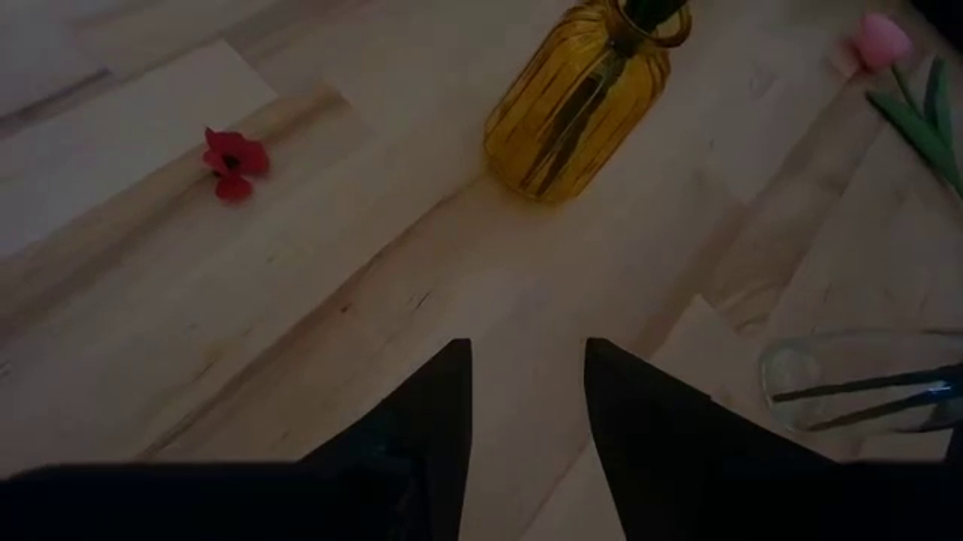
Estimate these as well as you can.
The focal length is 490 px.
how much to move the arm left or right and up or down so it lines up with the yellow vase Getting the TCP in line with the yellow vase takes 31 millimeters right and 55 millimeters up.
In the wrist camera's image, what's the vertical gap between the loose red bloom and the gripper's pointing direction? In the gripper's frame, the loose red bloom sits relative to its pointing line, up or down, at 31 millimeters up.
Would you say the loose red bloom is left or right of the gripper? The side of the gripper that the loose red bloom is on is the left.
